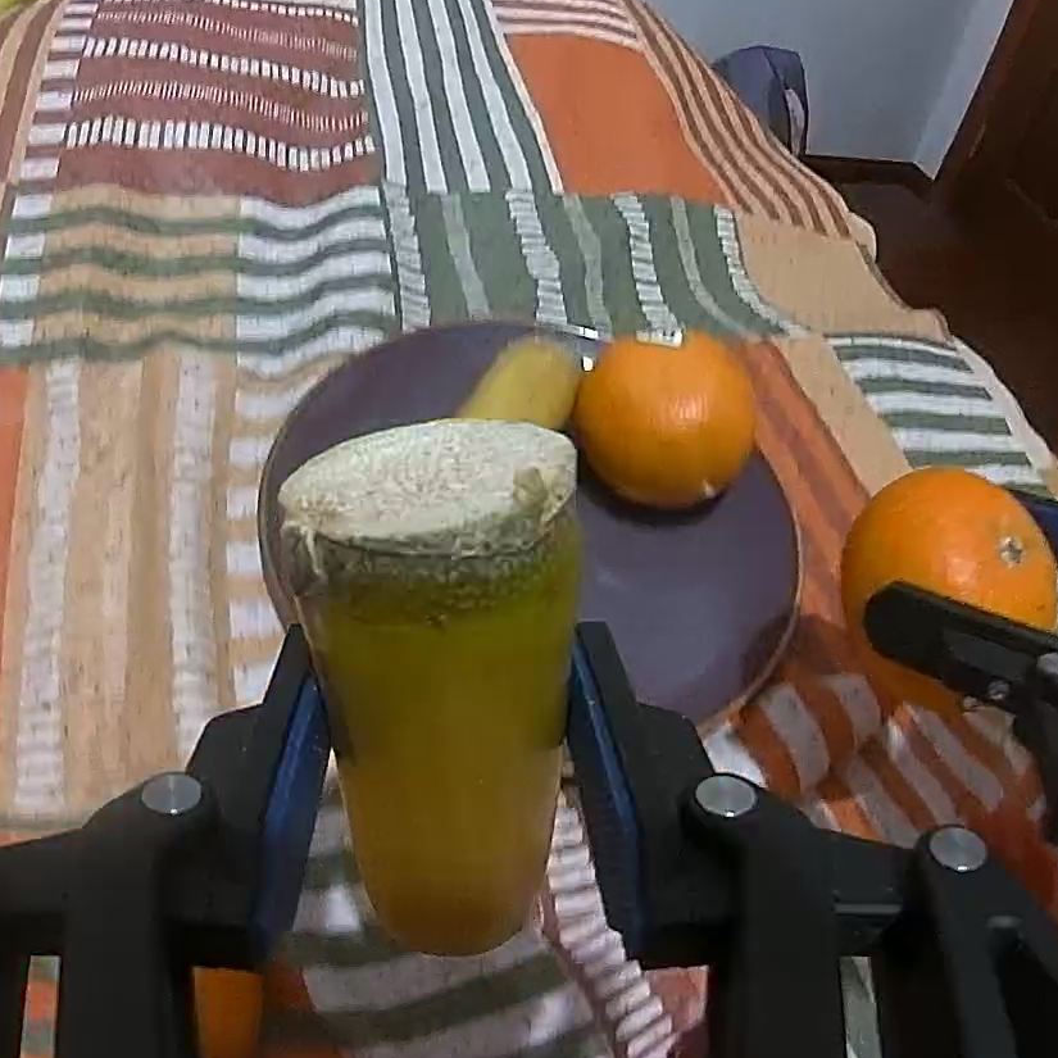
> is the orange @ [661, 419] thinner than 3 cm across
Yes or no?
No.
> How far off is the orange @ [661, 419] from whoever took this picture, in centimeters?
About 26.3 cm.
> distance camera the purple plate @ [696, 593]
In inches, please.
About 10.3 in.
